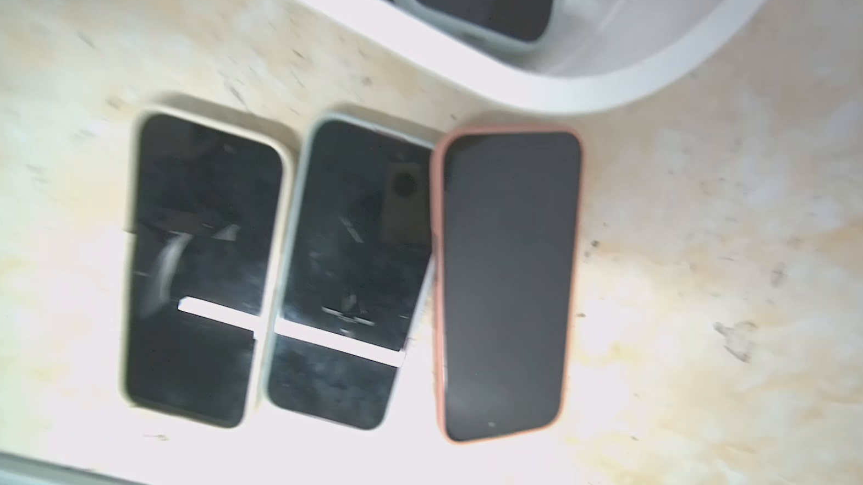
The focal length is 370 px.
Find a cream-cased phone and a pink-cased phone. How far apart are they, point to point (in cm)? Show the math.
Cream-cased phone: at (206, 269), depth ~ 18.8 cm
Pink-cased phone: at (509, 280), depth ~ 19.1 cm
Gap across the image ~ 15.5 cm
Depth gap = 19.1 - 18.8 = 0.3 cm
Straight-line distance = sqrt(gap across the image**2 + depth gap**2) = sqrt(15.5**2 + 0.3**2) = 15.5 cm
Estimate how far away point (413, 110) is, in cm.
17.6
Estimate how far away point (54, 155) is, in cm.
18.4
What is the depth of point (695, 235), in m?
0.191
